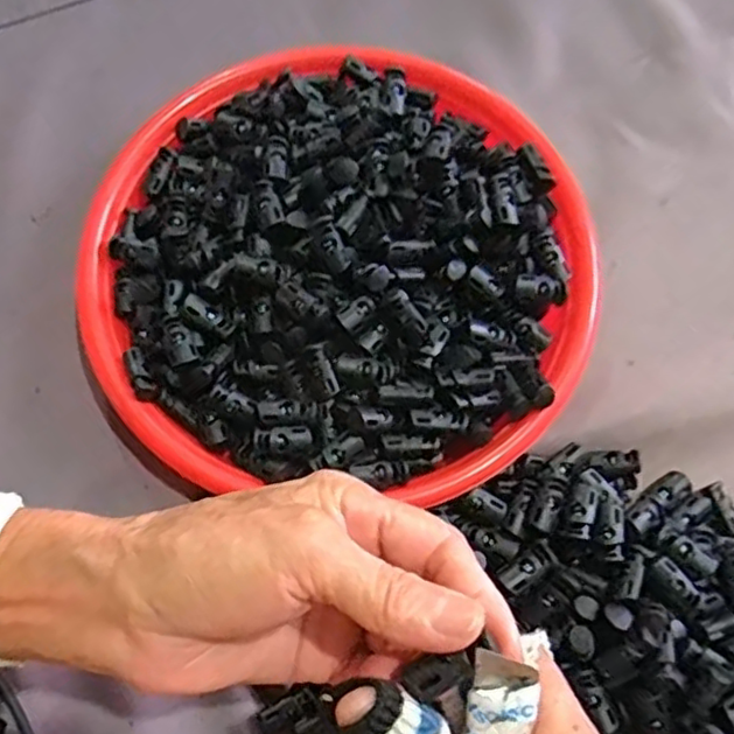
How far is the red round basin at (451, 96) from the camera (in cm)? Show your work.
Edge pixels: (73, 282), (600, 282)
Physical size ≈ 27.0 cm
Size in the image = 600 − 73 = 527 px
Focal length ≈ 720 px
Depth = focal length × physical size ÷ size in the image = 720 × 27.0 ÷ 527 = 36.9 cm
